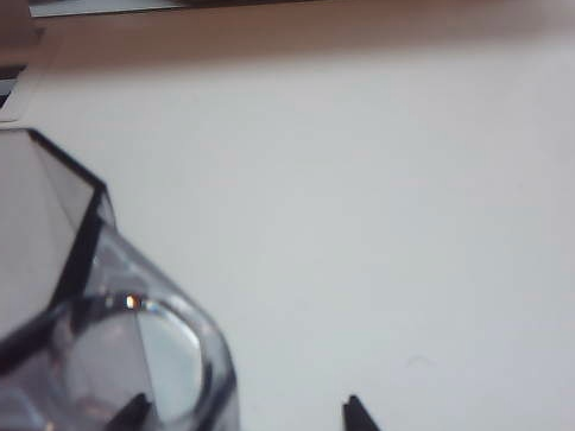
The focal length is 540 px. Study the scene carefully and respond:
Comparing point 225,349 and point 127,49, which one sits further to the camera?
point 127,49

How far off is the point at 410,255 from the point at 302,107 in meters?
0.132

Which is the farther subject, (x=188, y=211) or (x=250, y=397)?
(x=188, y=211)

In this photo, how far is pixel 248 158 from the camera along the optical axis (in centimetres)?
28.7

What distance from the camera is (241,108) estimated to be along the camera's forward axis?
0.325 m

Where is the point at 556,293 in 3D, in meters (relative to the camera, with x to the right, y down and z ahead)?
(0.106, 0.031, 0.211)

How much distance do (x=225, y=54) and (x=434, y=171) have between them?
0.605 feet

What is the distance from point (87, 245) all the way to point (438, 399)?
0.160 m

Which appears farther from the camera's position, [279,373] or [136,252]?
[136,252]

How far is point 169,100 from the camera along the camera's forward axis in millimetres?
335

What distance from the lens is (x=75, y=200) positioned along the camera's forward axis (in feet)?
0.880

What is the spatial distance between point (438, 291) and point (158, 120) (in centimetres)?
19.2

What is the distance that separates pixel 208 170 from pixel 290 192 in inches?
1.87

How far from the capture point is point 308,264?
0.752ft

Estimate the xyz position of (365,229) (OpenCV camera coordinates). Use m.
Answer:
(0.035, 0.006, 0.243)

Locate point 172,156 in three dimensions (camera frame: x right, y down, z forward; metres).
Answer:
(-0.062, -0.032, 0.292)

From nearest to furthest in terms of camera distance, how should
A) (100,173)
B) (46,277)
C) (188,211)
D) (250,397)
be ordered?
(250,397) < (46,277) < (188,211) < (100,173)

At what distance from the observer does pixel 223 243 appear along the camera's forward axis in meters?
0.241

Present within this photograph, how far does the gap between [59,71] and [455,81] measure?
263 mm

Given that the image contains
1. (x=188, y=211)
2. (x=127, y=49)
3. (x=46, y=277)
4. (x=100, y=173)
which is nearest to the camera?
(x=46, y=277)

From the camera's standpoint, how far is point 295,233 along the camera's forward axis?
0.244m

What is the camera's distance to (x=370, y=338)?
200 mm

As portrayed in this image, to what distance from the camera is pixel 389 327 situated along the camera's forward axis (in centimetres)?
20.4
